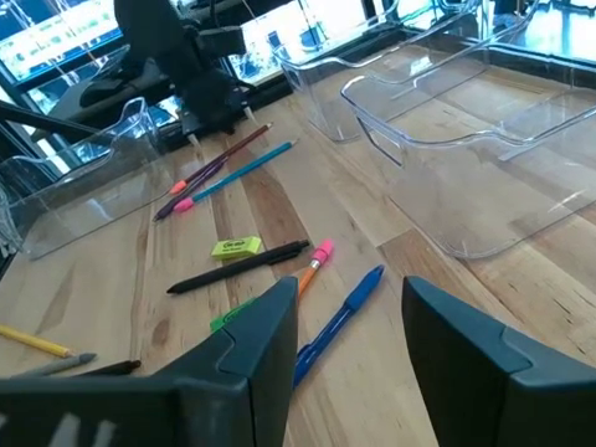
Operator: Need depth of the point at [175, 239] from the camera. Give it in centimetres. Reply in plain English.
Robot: The camera sees the point at [175, 239] at a depth of 47.0 cm.
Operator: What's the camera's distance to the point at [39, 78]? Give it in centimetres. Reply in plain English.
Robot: The point at [39, 78] appears at a camera distance of 291.8 cm.
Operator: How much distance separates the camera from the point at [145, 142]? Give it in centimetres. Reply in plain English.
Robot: Along the camera's viewing axis, the point at [145, 142] is 56.0 cm out.
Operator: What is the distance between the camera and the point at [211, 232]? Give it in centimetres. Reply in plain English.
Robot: The camera is separated from the point at [211, 232] by 44.9 cm.
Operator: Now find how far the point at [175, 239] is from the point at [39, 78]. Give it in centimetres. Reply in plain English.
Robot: A straight line from the point at [39, 78] to the point at [175, 239] would be 315.8 cm long.
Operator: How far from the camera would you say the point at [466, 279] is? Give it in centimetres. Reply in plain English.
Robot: In camera coordinates, the point at [466, 279] has a depth of 27.3 cm.
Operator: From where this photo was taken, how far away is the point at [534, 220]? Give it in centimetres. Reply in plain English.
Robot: The camera depth at the point at [534, 220] is 28.6 cm.
